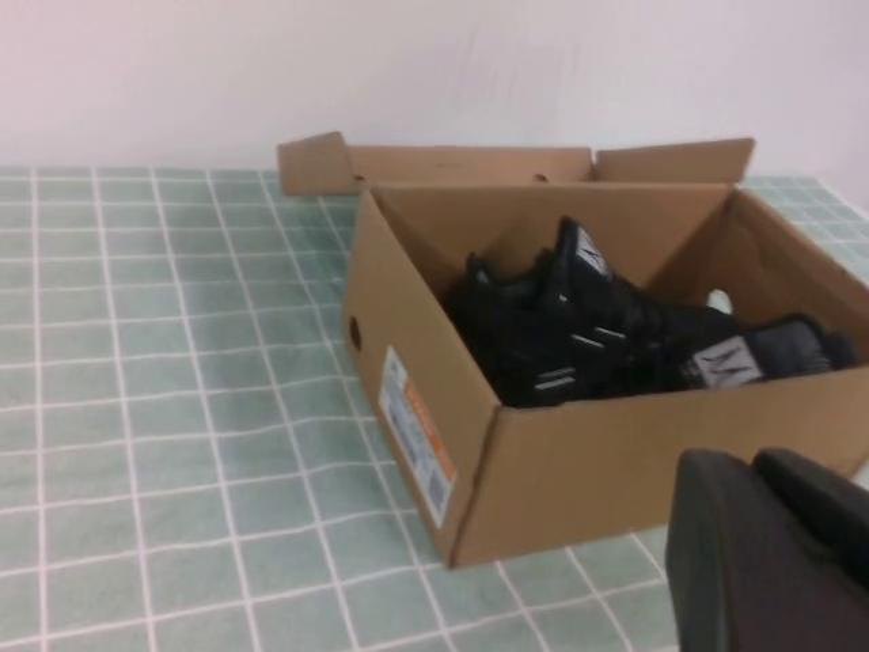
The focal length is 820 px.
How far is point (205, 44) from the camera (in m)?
0.664
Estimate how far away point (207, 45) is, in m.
0.665
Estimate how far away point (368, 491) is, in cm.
47.8
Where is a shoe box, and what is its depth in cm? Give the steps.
Pixel: (318, 163)
Opposite edges: (278, 165), (751, 151)
Apparent size = sqrt((751 - 278)^2 + (165 - 151)^2) = 473 px
True size: about 36.0 cm
Distance = focal length * true size / apparent size = 820 * 36.0 / 473 = 62.4 cm
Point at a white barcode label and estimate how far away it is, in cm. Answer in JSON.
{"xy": [417, 438], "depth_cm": 46.0}
